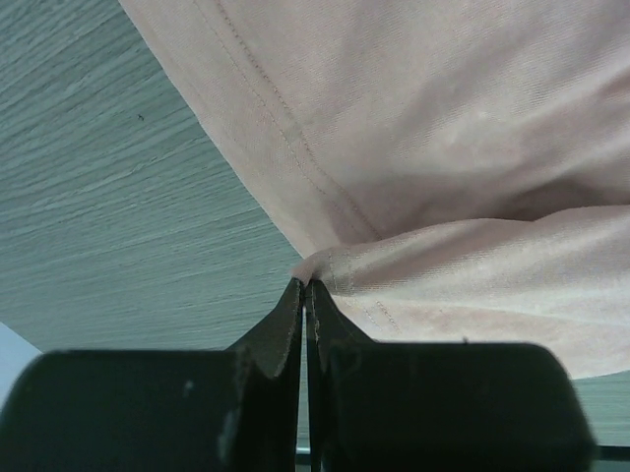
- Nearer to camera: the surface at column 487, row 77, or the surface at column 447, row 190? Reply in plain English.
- the surface at column 487, row 77
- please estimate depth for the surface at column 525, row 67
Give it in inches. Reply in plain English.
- I'd say 4.5 inches.
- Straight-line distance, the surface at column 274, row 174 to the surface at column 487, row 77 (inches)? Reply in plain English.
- approx 3.4 inches
